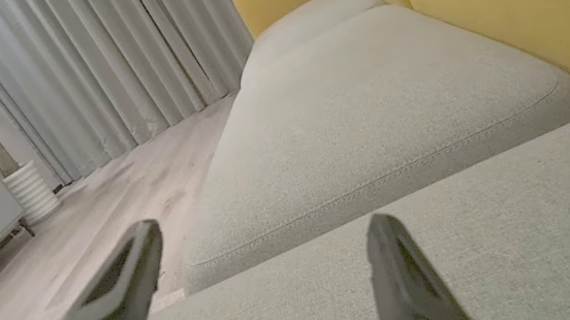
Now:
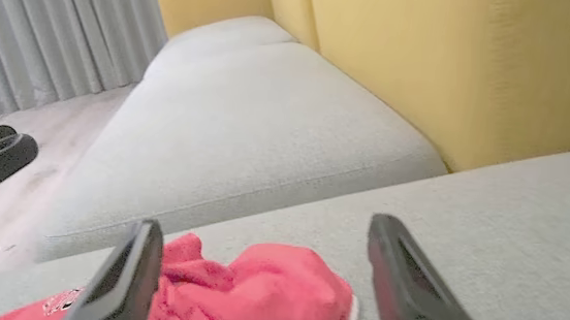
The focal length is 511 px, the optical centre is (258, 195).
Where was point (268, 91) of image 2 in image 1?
[369, 65]
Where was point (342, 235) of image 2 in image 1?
[498, 210]
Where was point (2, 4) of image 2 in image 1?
[100, 53]
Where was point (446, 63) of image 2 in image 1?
out of view
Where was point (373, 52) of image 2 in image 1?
out of view
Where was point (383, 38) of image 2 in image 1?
out of view
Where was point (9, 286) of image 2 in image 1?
out of view
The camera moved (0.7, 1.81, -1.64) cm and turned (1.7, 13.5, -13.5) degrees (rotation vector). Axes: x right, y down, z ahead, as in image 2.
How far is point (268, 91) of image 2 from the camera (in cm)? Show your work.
Same point in image 1: (369, 65)
Lens distortion: small
Without the rotation = (369, 65) rotated by (-1.7, -13.5, 13.5) degrees = (272, 99)
Shift in y = 99 - 91 = 8 px, too small to triangulate
Depth by eye ~ 94.9 cm
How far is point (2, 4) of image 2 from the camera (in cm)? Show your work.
Same point in image 1: (100, 53)
Lens distortion: small
Without the rotation = (100, 53) rotated by (-1.7, -13.5, 13.5) degrees = (0, 5)
Shift in x = 0 - 2 = -2 px, too small to triangulate
Depth by eye ~ 342.2 cm
